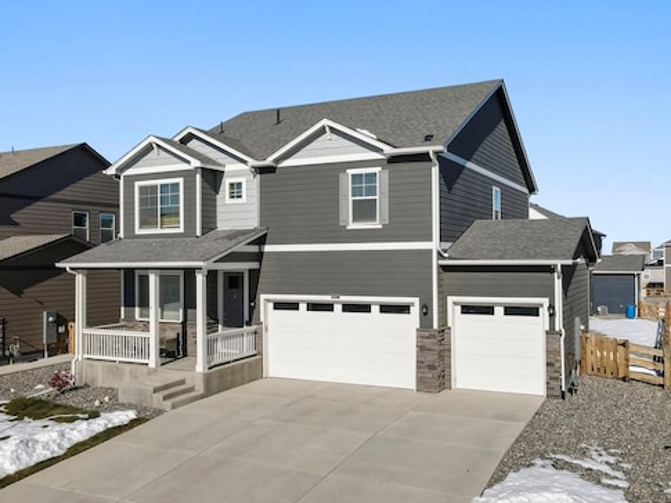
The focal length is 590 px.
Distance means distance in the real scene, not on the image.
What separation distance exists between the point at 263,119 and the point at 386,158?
25.4 ft

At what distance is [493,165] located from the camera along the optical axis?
790 inches

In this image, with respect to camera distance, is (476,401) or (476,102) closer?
(476,401)

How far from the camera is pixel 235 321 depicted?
59.5 feet

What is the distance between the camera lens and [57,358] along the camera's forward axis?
67.8ft

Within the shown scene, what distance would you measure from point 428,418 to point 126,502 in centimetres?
656

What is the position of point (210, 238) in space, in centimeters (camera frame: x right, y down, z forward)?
(-370, -39, 1752)

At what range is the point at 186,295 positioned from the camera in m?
18.4

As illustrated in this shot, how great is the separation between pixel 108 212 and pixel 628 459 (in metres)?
23.0

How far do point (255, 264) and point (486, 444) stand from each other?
352 inches

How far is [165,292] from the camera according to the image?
1891cm

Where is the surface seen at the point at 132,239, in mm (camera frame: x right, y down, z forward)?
(-6592, -382, 19141)

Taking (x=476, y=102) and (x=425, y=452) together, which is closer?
(x=425, y=452)

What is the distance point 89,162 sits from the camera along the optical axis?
25.6m

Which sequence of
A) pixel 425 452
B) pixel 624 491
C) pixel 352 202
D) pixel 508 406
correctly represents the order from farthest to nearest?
1. pixel 352 202
2. pixel 508 406
3. pixel 425 452
4. pixel 624 491

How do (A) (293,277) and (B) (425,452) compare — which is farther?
(A) (293,277)

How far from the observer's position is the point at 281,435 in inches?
459

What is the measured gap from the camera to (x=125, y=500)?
8764 millimetres

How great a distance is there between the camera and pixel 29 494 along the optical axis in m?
9.11

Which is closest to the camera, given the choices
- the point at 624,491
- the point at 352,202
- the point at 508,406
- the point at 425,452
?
the point at 624,491

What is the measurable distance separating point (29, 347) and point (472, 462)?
16882 millimetres

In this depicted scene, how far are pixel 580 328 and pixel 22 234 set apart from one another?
813 inches

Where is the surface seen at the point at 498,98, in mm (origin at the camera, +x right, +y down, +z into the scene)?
(5619, -5260, 20264)
